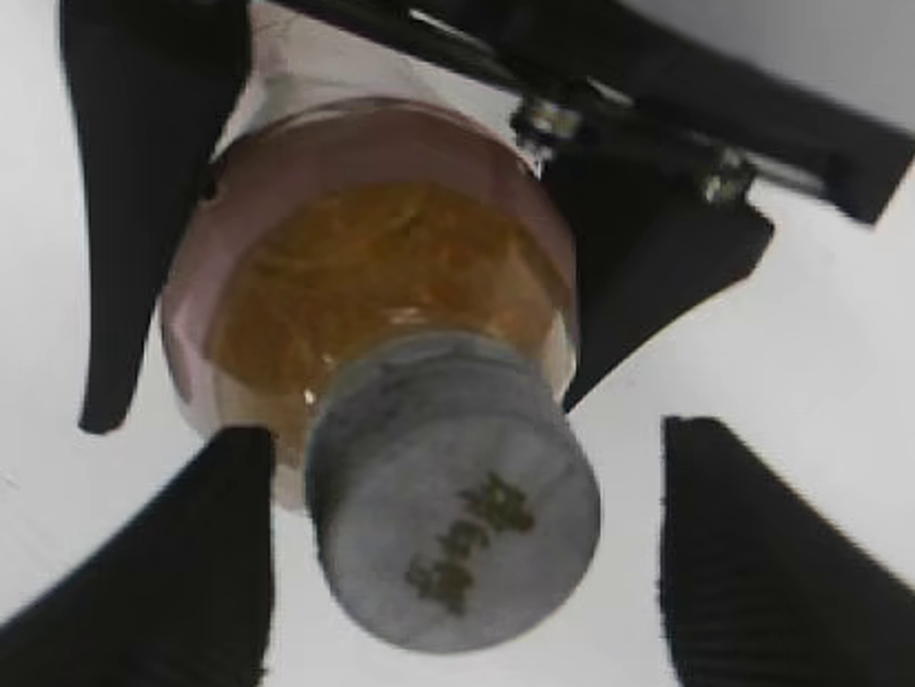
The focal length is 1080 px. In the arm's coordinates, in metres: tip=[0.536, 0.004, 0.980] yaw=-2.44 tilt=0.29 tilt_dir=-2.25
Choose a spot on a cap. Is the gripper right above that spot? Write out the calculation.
Cap: pixel (453, 493)
Where the gripper would land: (475, 510)
Gap right in the picture ≈ -0.007 m
Gap up in the picture ≈ 0.011 m
Picture right, in the arm's axes = (cos(yaw), sin(yaw)) = (cos(-2.44), sin(-2.44)) = (-0.764, -0.645)
Picture up, in the arm's axes = (-sin(yaw), cos(yaw)) = (0.645, -0.764)
Move = gap right × picture right + gap up × picture up = -0.007 × (-0.764, -0.645) + 0.011 × (0.645, -0.764) = (0.012, -0.004) m
Target = tip + move = (0.536, 0.004) + (0.012, -0.004) = (0.548, 0.000) m
Length of the move = √(0.012² + (-0.004)²) = 0.013 m
Lined up (within 0.02 m)? 0.013 < 0.02, so yes
